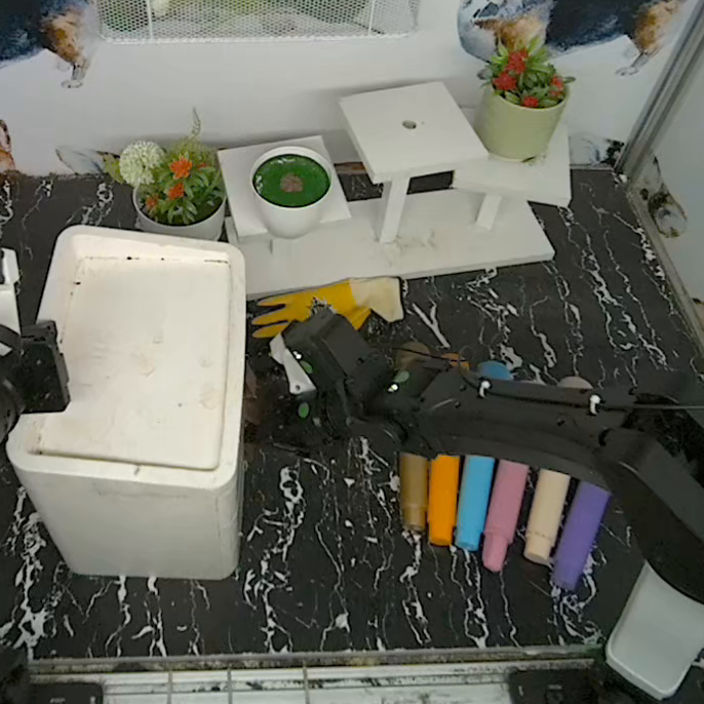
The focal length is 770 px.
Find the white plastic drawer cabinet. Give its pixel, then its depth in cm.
(141, 475), 64.8 cm
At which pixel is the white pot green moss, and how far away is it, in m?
(291, 184), 0.914 m
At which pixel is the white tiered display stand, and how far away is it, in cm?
(444, 204), 116.5 cm
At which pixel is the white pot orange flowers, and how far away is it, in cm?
(179, 185), 98.1 cm
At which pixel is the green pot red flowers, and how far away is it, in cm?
(522, 98), 97.5 cm
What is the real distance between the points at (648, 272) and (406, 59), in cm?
47.1
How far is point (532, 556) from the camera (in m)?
0.846
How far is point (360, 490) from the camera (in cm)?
90.8
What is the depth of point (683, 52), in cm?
108.7
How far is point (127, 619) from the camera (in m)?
0.820
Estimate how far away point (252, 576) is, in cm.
84.7
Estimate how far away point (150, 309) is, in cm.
78.2
